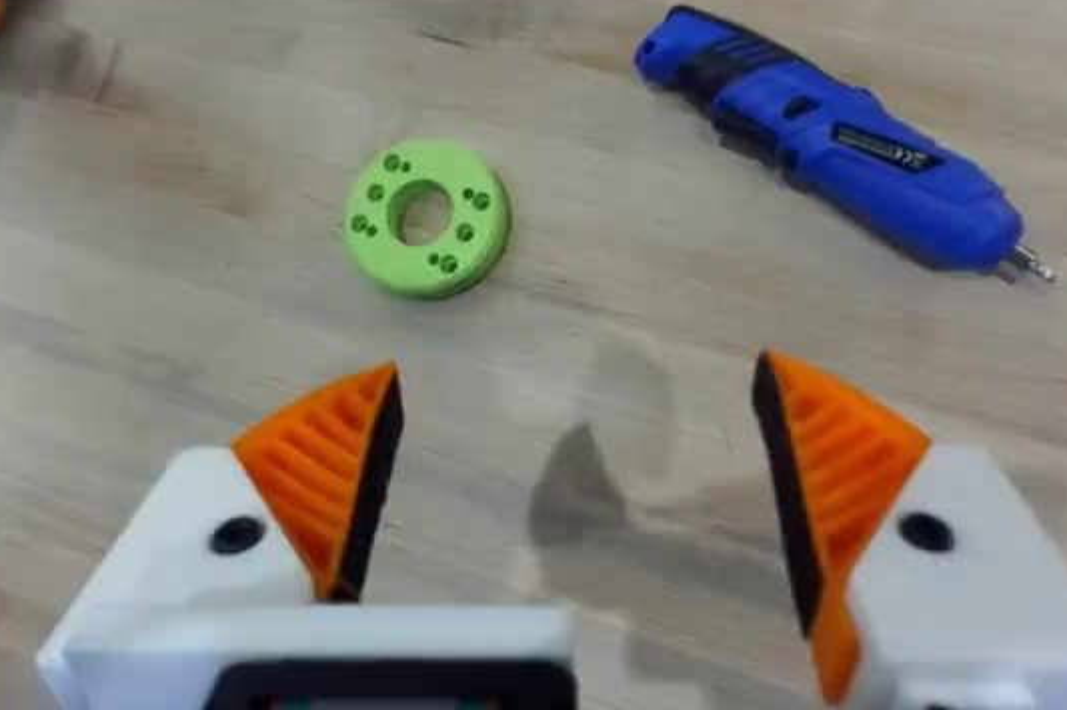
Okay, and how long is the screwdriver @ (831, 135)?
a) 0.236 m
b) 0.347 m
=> a
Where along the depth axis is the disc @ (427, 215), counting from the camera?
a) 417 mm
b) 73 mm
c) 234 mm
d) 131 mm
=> a
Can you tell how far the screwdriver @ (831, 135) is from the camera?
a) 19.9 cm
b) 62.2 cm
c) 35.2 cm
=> c
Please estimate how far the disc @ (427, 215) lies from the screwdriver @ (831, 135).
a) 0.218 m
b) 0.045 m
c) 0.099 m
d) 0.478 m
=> a
